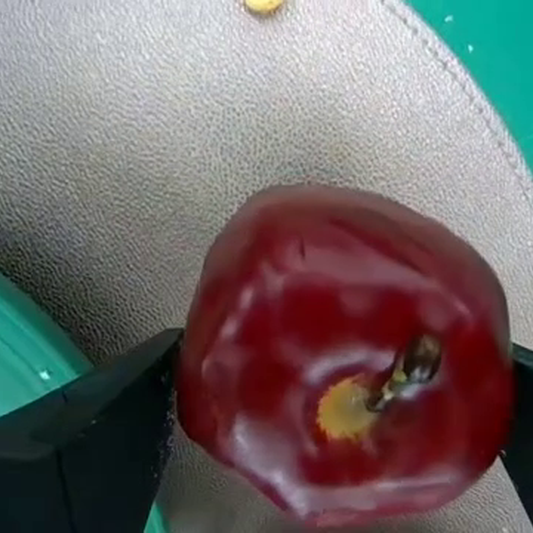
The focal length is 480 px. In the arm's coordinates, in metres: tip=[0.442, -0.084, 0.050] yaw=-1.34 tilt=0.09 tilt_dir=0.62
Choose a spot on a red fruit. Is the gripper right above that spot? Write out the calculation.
Red fruit: pixel (345, 375)
Going straight down, the gripper lands at: (334, 350)
Offset right in the image ~ -0.001 m
Offset up in the image ~ 0.012 m, after correcting for the viewing angle (in raw pixels, the point is below the landing spot)
Image right, in the arm's axes = (cos(yaw), sin(yaw)) = (cos(-1.34), sin(-1.34)) = (0.229, -0.973)
Image up, in the arm's axes = (-sin(yaw), cos(yaw)) = (0.973, 0.229)
Move = offset right * image right + offset up * image up = -0.001 * (0.229, -0.973) + 0.012 * (0.973, 0.229) = (0.011, 0.004) m
Target = tip + move = (0.442, -0.084) + (0.011, 0.004) = (0.453, -0.080) m
Length of the move = sqrt(0.011**2 + 0.004**2) = 0.012 m
Lined up (within 0.02 m)? 0.012 < 0.02, so yes
